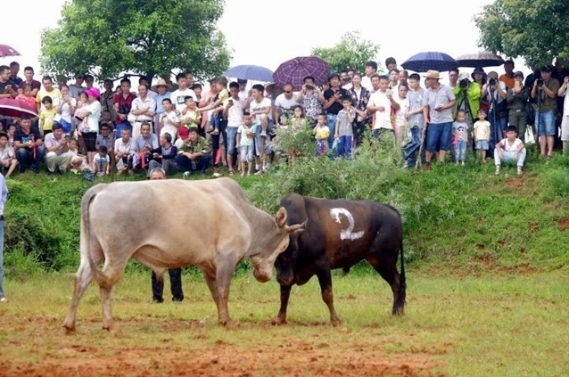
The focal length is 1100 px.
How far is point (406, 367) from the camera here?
1162cm

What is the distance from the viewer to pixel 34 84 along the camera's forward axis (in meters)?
25.3

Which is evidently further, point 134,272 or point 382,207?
point 134,272

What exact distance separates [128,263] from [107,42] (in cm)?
1245

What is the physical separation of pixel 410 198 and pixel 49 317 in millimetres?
9895

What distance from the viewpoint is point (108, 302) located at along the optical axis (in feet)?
43.6

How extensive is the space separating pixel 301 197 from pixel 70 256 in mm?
7745

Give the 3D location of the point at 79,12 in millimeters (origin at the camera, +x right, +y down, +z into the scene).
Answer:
(-5928, -5114, 31830)

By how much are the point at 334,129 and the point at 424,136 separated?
1956mm

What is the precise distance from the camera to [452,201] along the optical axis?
74.9 ft

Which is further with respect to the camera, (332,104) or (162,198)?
(332,104)

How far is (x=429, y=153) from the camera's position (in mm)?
24081

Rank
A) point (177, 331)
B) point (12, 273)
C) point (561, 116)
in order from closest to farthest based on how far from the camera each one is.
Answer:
point (177, 331) → point (12, 273) → point (561, 116)

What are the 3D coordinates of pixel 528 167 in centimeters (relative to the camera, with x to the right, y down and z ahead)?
(529, -46, 2385)

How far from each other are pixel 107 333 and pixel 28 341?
1.04 metres

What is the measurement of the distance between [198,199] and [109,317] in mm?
1889

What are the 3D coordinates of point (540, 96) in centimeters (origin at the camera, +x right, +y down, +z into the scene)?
(542, -195, 2333)

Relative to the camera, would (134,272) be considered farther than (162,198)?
Yes

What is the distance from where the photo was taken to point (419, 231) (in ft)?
73.2

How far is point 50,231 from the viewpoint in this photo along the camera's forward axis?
21.4 metres

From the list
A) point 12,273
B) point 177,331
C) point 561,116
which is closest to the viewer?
point 177,331

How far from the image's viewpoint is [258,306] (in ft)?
55.1

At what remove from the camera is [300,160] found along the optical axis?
72.7ft
